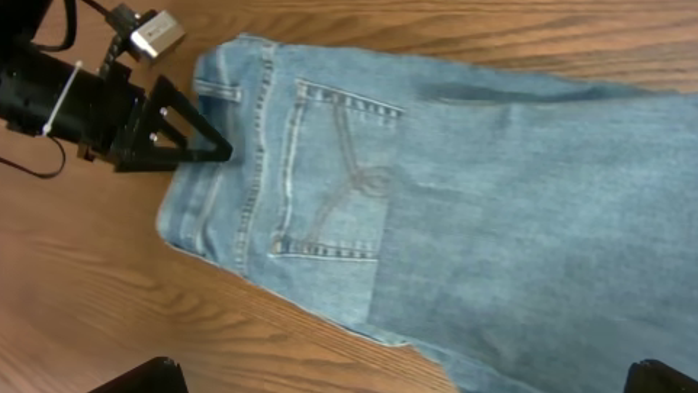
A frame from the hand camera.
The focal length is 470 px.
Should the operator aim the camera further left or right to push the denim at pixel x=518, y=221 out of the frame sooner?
left
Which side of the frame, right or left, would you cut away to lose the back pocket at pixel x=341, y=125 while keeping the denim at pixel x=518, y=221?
left
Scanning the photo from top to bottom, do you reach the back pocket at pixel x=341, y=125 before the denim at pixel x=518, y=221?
yes
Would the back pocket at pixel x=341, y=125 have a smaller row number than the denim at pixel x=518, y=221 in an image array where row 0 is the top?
yes
